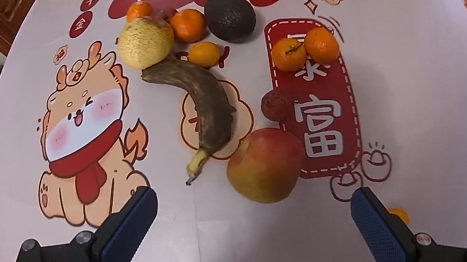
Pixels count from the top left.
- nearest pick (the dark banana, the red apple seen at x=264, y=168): red apple
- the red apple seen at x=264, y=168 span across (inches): 2.3
